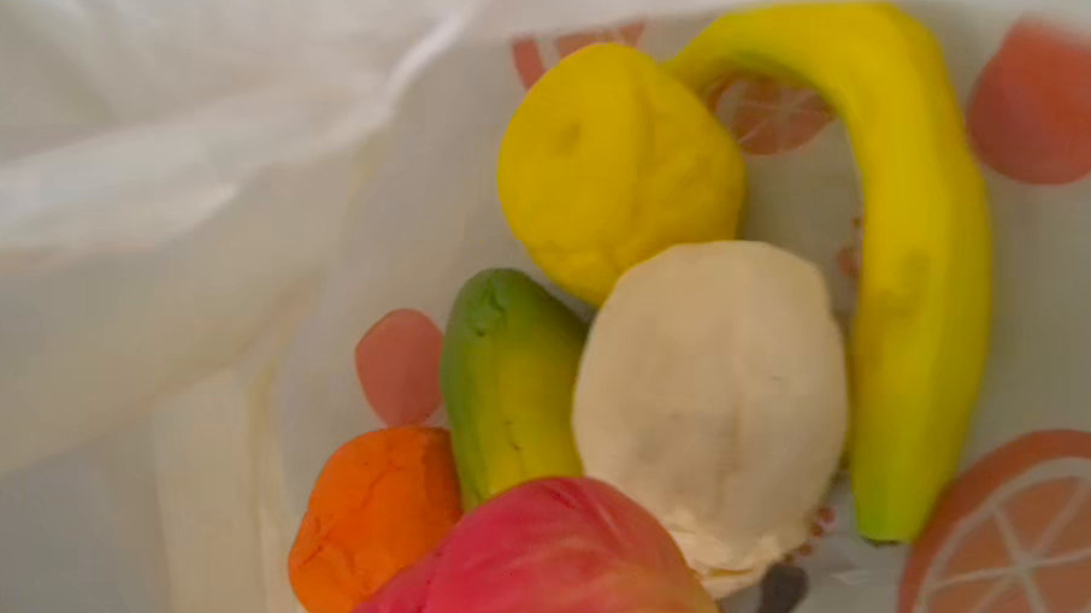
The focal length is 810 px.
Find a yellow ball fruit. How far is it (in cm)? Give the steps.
Position in the image: (618, 165)
Edges: (506, 218), (714, 115)
Apparent size = √((714 − 506)² + (218 − 115)²) = 232 px
Actual size ≈ 6.2 cm
Distance = focal length × actual size / apparent size = 810 × 6.2 / 232 = 21.6 cm
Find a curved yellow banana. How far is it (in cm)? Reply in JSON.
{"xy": [912, 259], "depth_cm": 18.6}
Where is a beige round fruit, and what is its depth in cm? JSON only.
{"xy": [712, 399], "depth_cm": 18.1}
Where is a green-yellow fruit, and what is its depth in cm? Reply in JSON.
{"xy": [506, 384], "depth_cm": 22.6}
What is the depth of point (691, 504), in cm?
18.5
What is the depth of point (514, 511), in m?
0.09
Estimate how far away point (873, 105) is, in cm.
19.6
